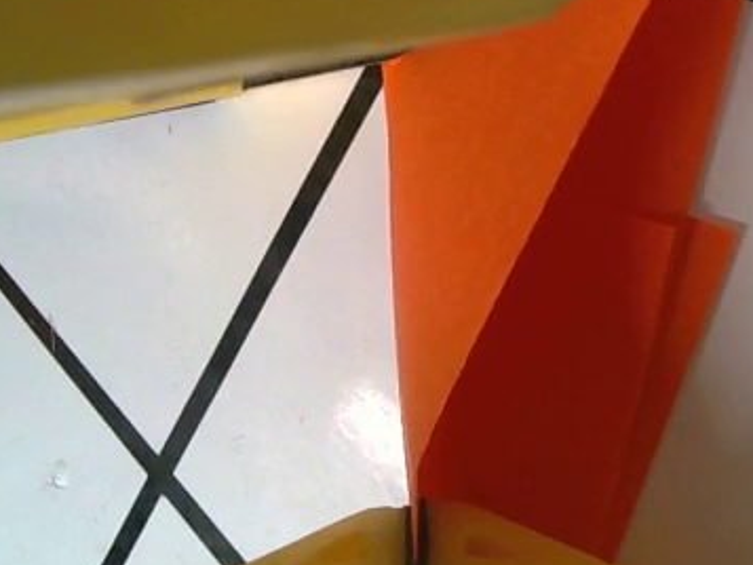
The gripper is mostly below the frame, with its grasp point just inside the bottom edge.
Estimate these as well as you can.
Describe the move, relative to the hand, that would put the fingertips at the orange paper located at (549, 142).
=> Right: 1.4 centimeters, up: 4.2 centimeters, forward: 1.9 centimeters
